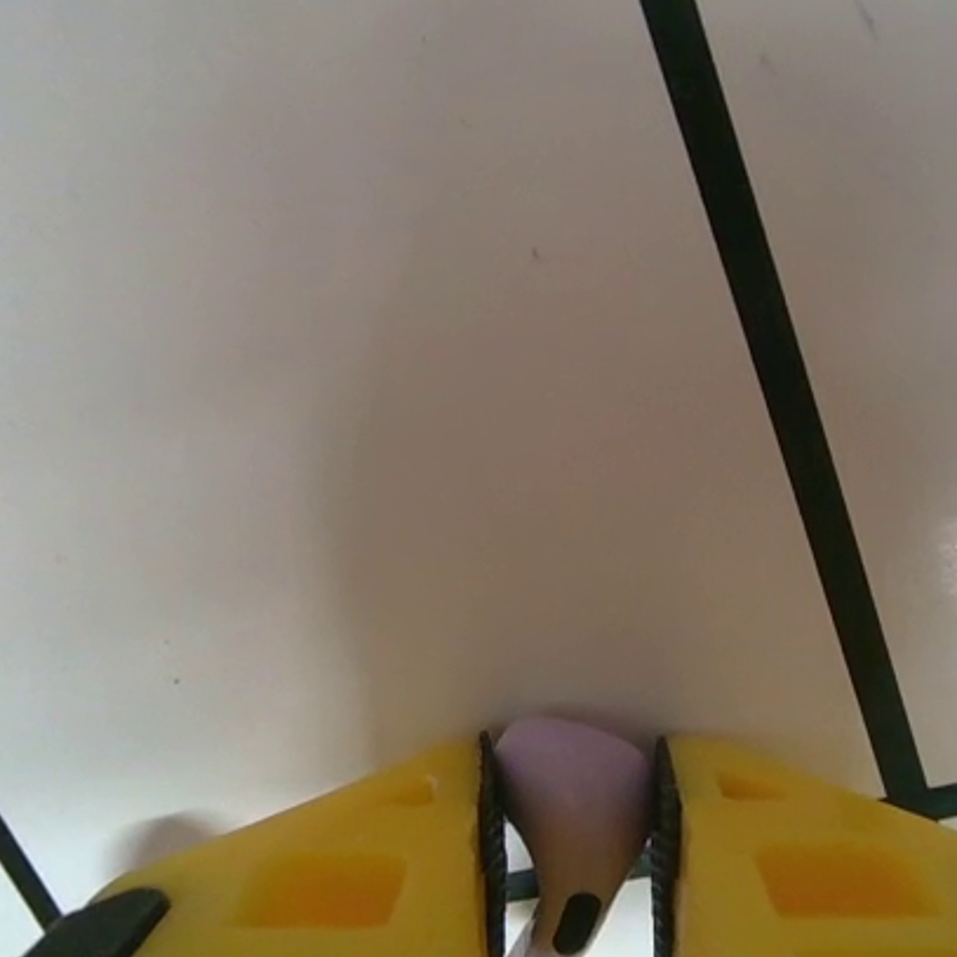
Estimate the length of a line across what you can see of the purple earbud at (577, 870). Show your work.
Real size ≈ 2.3 cm
Edge pixels: (569, 721), (583, 955)
Apparent size = sqrt((583 - 569)^2 + (955 - 721)^2) = 234 px
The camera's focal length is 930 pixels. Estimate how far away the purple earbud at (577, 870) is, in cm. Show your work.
Distance = focal length * real size / apparent size = 930 * 2.3 / 234 = 9.1 cm
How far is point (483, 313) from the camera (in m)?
0.079
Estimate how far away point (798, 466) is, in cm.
8.0
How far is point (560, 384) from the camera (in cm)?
8.1
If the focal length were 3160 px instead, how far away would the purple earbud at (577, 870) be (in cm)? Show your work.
Distance = focal length * real size / apparent size = 3160 * 2.3 / 234 = 31.1 cm
